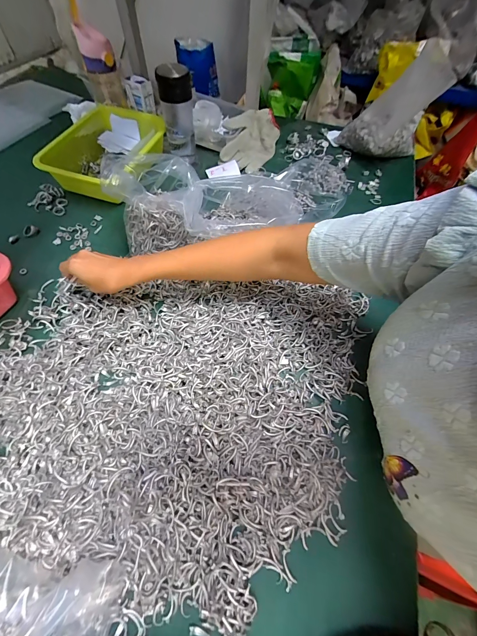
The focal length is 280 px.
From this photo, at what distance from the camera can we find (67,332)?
420 millimetres

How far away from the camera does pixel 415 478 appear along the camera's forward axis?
24.4 cm

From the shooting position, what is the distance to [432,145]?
1.558 metres

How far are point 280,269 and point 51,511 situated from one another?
38.4 cm

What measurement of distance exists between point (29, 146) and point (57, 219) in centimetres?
29.4

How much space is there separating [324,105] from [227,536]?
176.6 centimetres

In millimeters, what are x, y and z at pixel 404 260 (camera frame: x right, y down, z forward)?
(155, -54, 260)

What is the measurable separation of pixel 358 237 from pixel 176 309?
29.5cm

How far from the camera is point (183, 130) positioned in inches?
25.15

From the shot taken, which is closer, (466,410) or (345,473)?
(466,410)

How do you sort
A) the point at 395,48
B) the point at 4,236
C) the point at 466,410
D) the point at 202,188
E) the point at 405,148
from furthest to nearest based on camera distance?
the point at 395,48, the point at 405,148, the point at 4,236, the point at 202,188, the point at 466,410

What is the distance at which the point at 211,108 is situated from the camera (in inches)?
28.53

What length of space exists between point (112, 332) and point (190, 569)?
1.023 ft

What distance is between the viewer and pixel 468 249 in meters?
0.209

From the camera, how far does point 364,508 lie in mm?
334

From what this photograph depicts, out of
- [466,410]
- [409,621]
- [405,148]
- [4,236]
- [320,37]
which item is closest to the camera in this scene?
[466,410]

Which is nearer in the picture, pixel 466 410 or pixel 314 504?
pixel 466 410

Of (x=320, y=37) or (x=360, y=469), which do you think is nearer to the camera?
(x=360, y=469)

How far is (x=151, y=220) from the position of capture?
0.460 m

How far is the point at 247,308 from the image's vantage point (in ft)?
1.520

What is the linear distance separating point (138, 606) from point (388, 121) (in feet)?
3.061

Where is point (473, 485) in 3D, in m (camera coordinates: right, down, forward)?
(0.171, 0.122, 0.203)

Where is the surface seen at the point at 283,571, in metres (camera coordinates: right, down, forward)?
(0.048, 0.273, 0.302)
